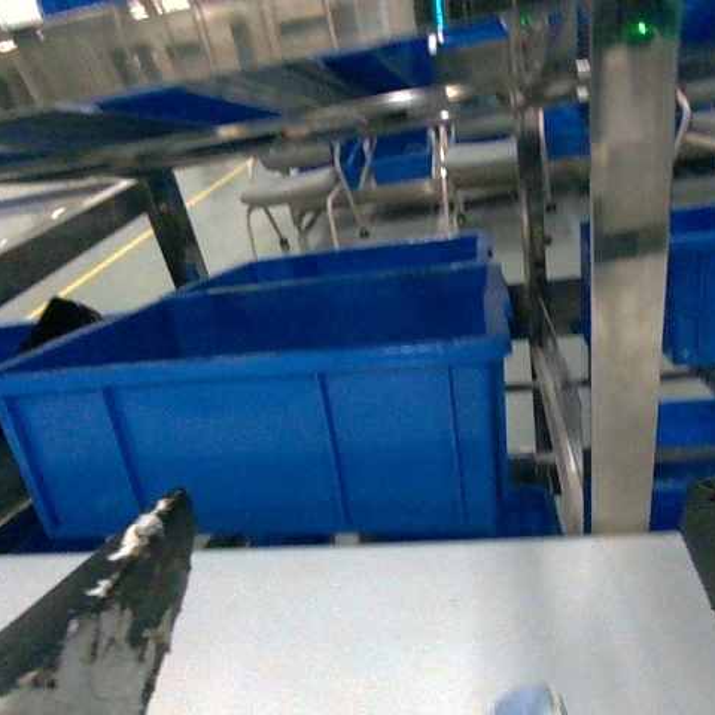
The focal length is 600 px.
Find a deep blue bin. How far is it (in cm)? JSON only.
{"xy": [328, 405], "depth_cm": 47.0}
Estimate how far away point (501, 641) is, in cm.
35.2
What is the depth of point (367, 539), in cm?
51.7
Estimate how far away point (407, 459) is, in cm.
48.1
